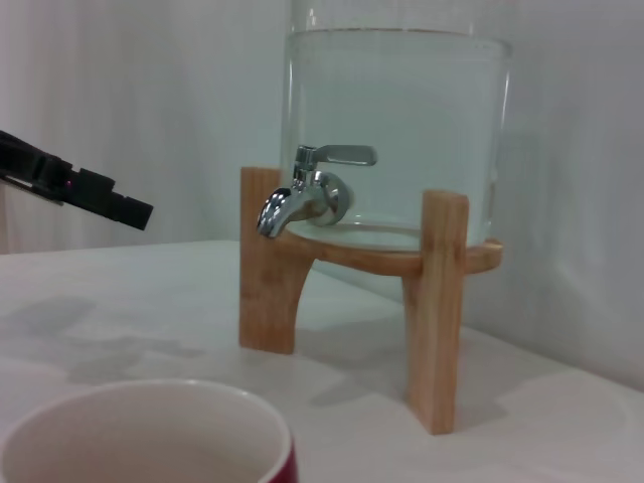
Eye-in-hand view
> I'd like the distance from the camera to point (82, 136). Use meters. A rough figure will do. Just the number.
1.03
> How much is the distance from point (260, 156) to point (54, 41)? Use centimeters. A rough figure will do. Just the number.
50
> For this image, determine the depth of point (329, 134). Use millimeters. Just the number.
367
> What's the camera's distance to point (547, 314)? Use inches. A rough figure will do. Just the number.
20
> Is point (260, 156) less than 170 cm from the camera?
Yes
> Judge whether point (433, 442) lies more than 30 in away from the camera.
No
